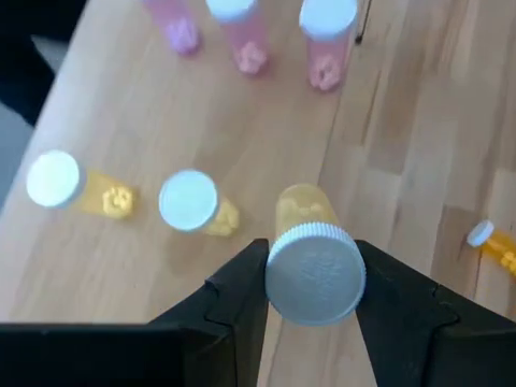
Pulled directly away from the camera, would the white ribbed cap located at (56, 177) lead the way ahead of the yellow bottle located at (495, 242)? -> no
In 'the pink bottle located at (232, 19) is ___ the camera than the yellow bottle located at (495, 242)', which phrase, closer to or farther from, would make the sentence right? -> closer to
Numbering them 1 and 2 from the left in this photo, which gets number 1, the pink bottle located at (232, 19) or the white ribbed cap located at (56, 177)? -> the white ribbed cap
To drag a selection box from the center of the white ribbed cap located at (56, 177) to the center of the pink bottle located at (232, 19) in top-origin pixel coordinates, would the y displacement be positive or negative? -> negative
Would it be wrong to say the white ribbed cap located at (56, 177) is in the left half of the picture? -> no
Drawing a vertical line through the pink bottle located at (232, 19), how many of the yellow bottle located at (495, 242) and the pink bottle located at (232, 19) lie strictly to its left in the picture: one or none? -> none
